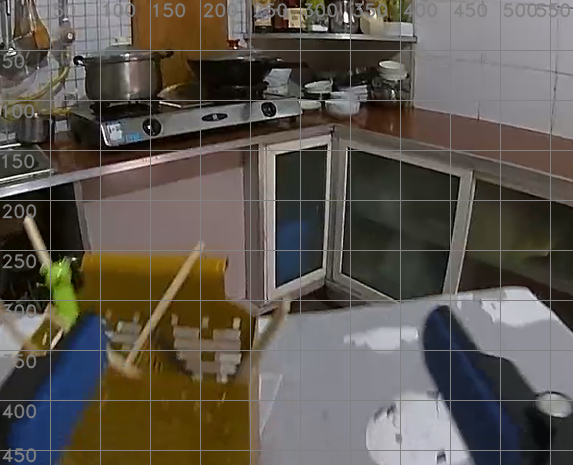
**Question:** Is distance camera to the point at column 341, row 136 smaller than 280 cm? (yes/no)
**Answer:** Yes.

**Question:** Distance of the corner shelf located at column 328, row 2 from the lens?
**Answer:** 187 cm.

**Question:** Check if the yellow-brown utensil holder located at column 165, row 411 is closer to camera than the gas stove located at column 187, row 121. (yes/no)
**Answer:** Yes.

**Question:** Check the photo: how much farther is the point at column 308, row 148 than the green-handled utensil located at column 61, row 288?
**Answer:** 126 cm.

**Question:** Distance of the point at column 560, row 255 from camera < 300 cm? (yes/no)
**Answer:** Yes.

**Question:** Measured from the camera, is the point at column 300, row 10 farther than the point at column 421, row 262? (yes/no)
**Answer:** Yes.

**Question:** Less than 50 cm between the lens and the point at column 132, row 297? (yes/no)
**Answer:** Yes.

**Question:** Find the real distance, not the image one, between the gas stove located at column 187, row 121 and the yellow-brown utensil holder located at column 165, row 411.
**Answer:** 114 cm.

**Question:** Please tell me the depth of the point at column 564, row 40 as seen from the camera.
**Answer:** 135 cm.

